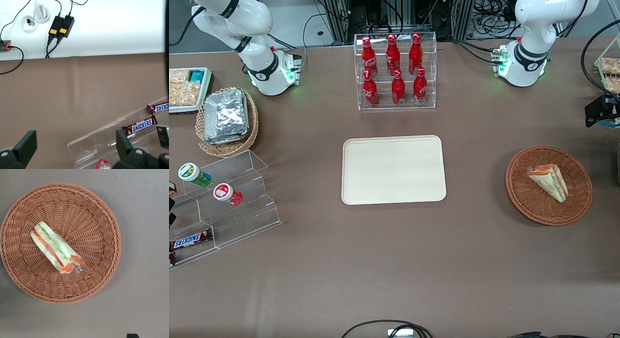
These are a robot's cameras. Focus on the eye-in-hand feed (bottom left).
The camera is separated from point 129,280 by 61.0 centimetres.
Seen from the camera, the round brown wicker basket at 20,281 lies at a depth of 55.3 centimetres.
The actual distance between point 138,217 and point 137,331 is close to 32.9 centimetres.
Checking point 137,331 against the sandwich at 56,247, the one with less depth is the sandwich at 56,247.
